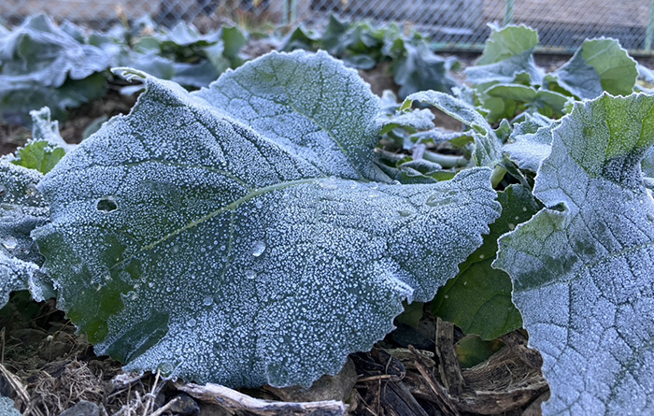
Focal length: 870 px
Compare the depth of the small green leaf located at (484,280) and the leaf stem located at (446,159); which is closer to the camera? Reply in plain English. The small green leaf is closest.
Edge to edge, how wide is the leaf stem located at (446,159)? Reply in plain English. 8 mm
